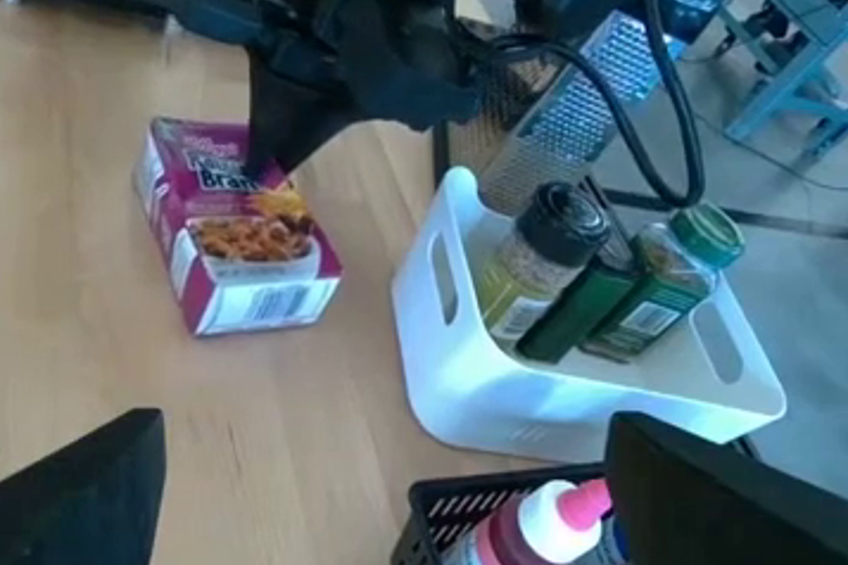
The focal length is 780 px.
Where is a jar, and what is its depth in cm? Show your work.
Position in the image: (554, 238)
Opposite edges: (504, 238), (565, 286)
Size in the image = √((565 - 504)² + (286 - 238)²) = 78 px
True size ≈ 4.0 cm
Depth = focal length · true size / size in the image = 780 · 4.0 / 78 = 40.0 cm
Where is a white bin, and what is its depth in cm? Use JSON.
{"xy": [497, 402], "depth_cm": 37.4}
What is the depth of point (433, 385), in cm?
39.2
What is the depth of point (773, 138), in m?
3.346
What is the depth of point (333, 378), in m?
0.407
